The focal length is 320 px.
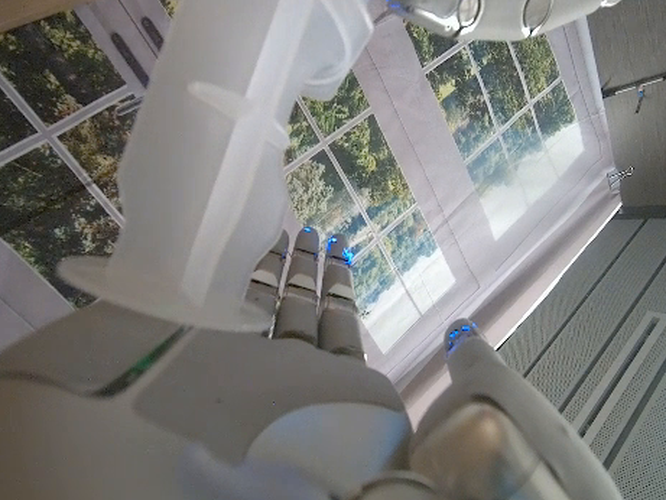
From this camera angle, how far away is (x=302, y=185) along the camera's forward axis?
0.576 meters

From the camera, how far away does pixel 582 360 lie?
131.7cm

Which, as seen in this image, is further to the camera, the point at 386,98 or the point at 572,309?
the point at 572,309

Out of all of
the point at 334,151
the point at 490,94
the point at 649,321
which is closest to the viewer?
the point at 334,151

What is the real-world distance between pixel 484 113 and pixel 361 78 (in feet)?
1.022

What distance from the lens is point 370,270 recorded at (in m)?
0.638

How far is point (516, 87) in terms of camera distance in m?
0.753

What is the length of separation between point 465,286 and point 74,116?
74.6 cm

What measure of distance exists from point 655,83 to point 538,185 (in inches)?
53.20

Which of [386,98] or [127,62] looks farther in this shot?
[386,98]

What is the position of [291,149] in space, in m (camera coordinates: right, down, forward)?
(-0.070, -0.157, 0.564)

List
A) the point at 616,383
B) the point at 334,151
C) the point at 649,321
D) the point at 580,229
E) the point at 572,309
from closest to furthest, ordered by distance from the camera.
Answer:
1. the point at 334,151
2. the point at 580,229
3. the point at 616,383
4. the point at 649,321
5. the point at 572,309

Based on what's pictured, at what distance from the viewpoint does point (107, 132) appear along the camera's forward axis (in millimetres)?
465

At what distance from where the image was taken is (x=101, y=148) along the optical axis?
46.3cm

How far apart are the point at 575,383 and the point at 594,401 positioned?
8.9cm

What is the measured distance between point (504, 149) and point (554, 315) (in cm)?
121.4

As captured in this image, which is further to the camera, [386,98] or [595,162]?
[595,162]

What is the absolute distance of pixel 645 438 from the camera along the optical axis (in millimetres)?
1009

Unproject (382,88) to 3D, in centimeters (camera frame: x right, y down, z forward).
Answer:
(9.5, -28.1, 62.2)

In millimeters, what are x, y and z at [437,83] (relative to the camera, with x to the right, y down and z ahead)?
(216, -316, 668)

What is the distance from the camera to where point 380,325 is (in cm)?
65.5

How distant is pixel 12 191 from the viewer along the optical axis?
43.2cm

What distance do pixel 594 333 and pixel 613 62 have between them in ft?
4.044
